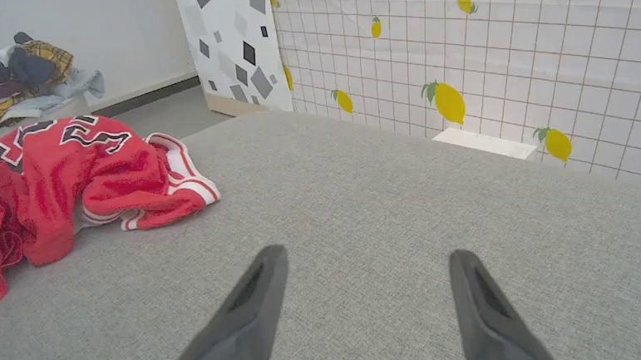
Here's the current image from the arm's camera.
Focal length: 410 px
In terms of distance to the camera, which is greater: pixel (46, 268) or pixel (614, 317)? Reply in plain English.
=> Pixel (46, 268) is the more distant one.
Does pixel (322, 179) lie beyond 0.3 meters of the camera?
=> Yes.
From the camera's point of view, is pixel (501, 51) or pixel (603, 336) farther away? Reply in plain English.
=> Pixel (501, 51), by depth.
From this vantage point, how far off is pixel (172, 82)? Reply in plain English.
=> It's 2.088 meters away.
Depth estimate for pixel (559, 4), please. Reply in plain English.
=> The camera is 0.717 meters from pixel (559, 4).
